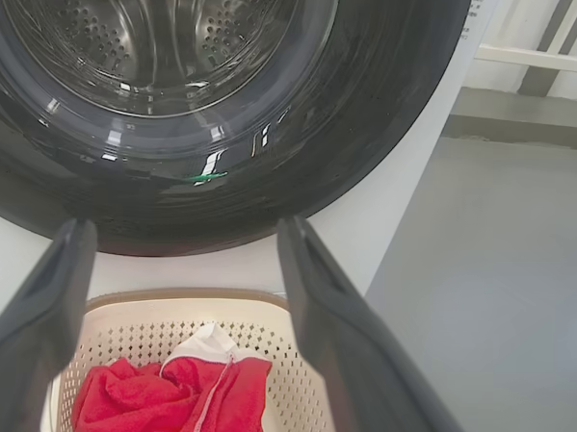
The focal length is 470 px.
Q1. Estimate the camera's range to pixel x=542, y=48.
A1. ~156.3cm

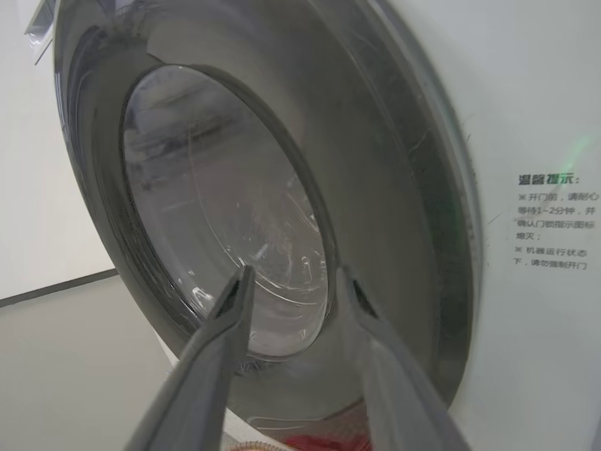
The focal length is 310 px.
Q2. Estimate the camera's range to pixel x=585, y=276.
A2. ~15.8cm

